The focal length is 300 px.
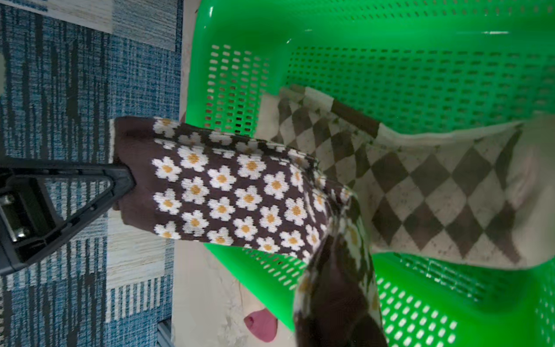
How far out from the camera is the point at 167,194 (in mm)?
244

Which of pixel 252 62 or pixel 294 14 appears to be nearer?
pixel 294 14

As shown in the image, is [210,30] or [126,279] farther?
[126,279]

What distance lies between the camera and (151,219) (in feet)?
0.83

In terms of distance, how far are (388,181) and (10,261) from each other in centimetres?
26.1

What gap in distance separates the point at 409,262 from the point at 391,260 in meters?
0.02

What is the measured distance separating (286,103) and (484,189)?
8.59 inches

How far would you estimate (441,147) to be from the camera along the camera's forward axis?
8.14 inches

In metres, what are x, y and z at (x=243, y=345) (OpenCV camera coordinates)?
(-0.048, 0.248, 0.467)

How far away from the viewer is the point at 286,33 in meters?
0.35

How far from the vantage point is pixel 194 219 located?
246mm

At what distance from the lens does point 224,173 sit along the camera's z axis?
228mm

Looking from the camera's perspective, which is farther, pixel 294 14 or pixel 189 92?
pixel 189 92

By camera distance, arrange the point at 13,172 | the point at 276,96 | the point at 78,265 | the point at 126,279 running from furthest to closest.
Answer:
1. the point at 126,279
2. the point at 78,265
3. the point at 276,96
4. the point at 13,172

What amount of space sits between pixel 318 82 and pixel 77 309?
632 millimetres

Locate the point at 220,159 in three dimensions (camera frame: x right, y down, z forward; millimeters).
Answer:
(-39, -10, 224)

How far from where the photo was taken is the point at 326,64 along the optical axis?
319 mm

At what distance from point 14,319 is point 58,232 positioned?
19.97 inches

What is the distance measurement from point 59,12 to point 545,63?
665 mm

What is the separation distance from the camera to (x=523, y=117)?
182 mm

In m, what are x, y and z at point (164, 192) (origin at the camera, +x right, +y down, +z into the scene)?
(-0.084, 0.013, 0.244)

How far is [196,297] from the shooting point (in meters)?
0.59

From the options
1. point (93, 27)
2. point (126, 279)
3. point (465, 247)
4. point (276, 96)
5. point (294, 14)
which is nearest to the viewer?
point (465, 247)
